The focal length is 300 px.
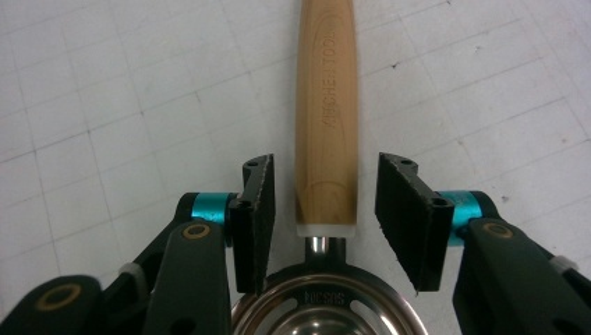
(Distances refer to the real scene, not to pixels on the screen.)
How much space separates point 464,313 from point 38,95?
176 millimetres

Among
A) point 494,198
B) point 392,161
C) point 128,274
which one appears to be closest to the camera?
point 128,274

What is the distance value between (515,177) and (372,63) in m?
0.07

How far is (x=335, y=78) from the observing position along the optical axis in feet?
0.35

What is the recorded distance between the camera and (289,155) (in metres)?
0.12

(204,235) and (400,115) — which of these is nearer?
(204,235)

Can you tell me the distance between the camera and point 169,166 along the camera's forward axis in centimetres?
12.5

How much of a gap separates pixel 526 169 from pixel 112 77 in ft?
0.58

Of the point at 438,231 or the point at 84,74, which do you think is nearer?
the point at 438,231

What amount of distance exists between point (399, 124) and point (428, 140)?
0.043 feet

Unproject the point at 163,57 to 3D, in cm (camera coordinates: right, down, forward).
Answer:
(-5.8, -4.9, 13.4)

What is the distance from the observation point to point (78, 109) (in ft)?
0.43

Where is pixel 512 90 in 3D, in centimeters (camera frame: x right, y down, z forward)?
(9.1, -3.2, 12.6)

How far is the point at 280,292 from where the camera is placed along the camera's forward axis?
0.280ft

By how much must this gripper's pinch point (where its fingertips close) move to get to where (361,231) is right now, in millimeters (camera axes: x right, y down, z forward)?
(17, 18, 5)

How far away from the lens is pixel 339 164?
0.332 ft

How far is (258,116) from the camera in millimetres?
127

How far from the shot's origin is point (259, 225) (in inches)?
2.80

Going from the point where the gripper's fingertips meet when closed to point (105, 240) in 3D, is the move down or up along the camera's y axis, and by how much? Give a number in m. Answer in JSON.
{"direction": "down", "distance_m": 0.022}

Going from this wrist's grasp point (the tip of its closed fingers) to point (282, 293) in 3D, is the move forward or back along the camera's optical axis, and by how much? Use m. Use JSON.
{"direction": "back", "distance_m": 0.027}

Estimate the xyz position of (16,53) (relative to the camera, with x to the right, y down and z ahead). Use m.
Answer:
(-0.126, -0.051, 0.136)

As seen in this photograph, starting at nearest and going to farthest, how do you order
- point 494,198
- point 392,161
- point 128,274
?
1. point 128,274
2. point 392,161
3. point 494,198

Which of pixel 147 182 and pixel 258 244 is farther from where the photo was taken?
pixel 147 182

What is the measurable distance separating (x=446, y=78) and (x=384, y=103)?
0.096 ft

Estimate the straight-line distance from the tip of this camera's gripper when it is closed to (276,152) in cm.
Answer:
2.3

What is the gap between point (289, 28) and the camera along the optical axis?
13.3 cm

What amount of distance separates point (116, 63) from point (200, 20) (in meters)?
0.04
